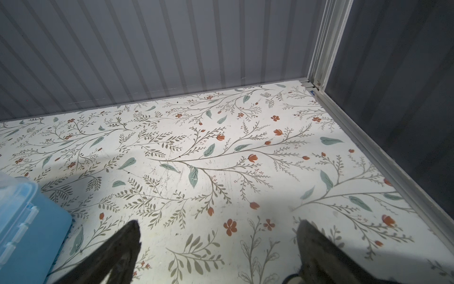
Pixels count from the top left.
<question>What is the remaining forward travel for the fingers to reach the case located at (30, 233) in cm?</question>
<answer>about 4.6 centimetres</answer>
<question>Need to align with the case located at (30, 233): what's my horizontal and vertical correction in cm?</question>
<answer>left by 19.5 centimetres / down by 6.9 centimetres</answer>
